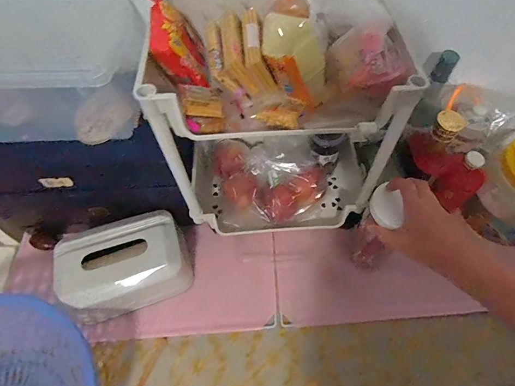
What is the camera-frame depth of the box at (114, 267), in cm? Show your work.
Opposite edges: (53, 289), (186, 246)
Real size across the view: about 22.6 cm
Apparent size = sqrt((186 - 53)^2 + (289 - 246)^2) = 140 px
Focal length: about 330 px
Depth = focal length * real size / apparent size = 330 * 22.6 / 140 = 53.3 cm
